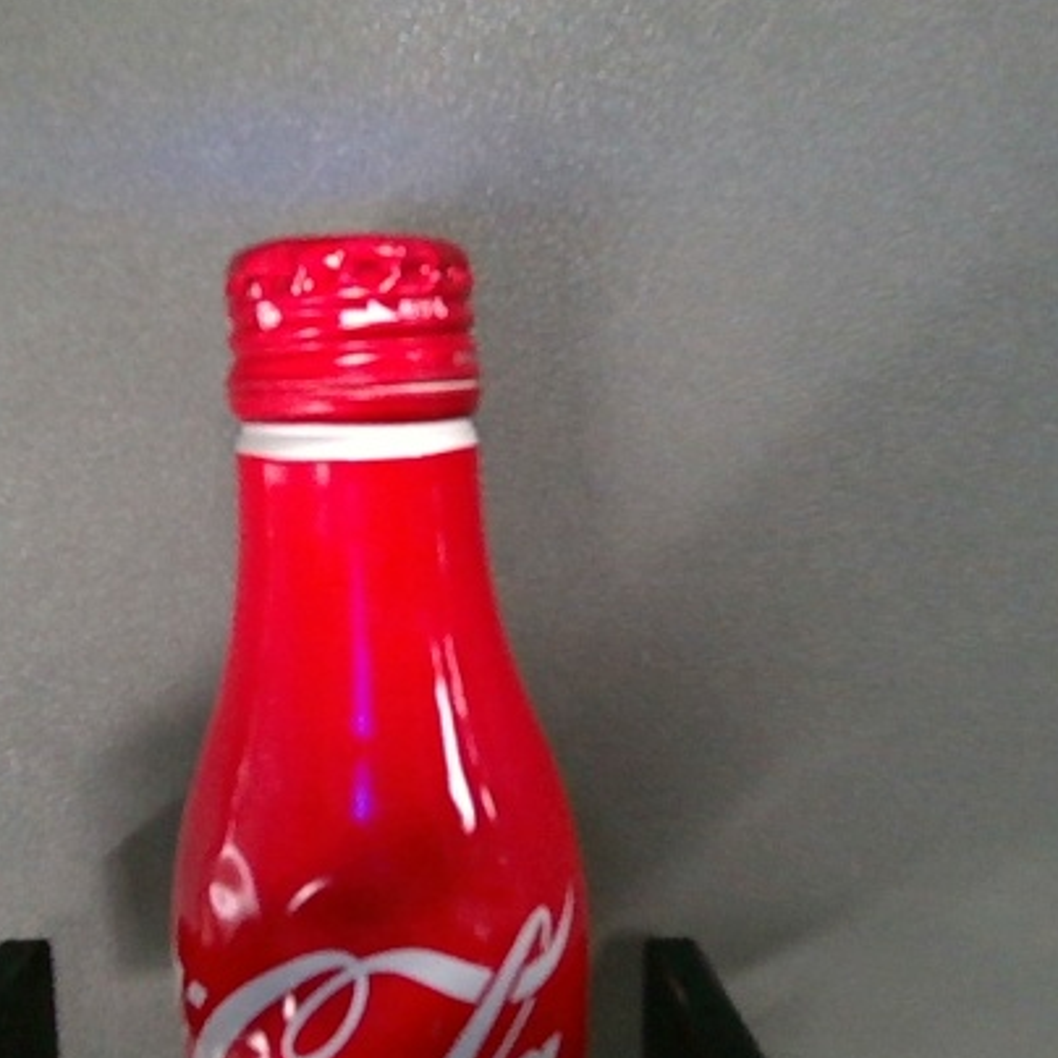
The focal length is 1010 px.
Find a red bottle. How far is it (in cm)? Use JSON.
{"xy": [381, 904], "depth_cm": 10.2}
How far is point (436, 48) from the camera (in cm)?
12.9
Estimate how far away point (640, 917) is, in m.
0.154
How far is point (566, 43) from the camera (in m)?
0.129
